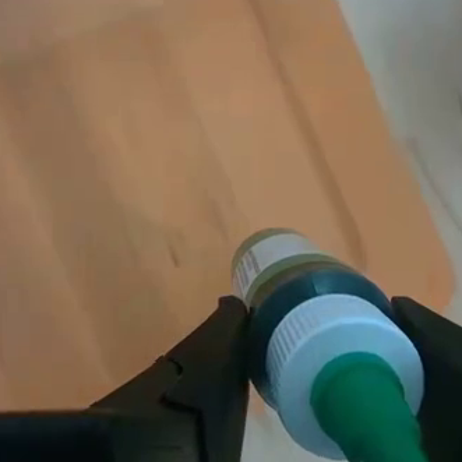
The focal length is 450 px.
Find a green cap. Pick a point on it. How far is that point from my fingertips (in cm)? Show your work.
Where the fingertips would meet: pixel (320, 313), depth ≈ 10.9 cm
Green cap: pixel (360, 406), depth ≈ 6.9 cm
Forward = object depth - fingertip depth = 6.9 - 10.9 = -4.0 cm
Right of the fingertips ≈ 0.2 cm
Down from the fingertips ≈ 0.8 cm
Distance = √(forward² + right² + down²) = √((-4.0)² + 0.2² + 0.8²) = 4.1 cm
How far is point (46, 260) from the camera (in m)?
0.21
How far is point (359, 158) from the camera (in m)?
0.23
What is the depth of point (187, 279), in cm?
22.1
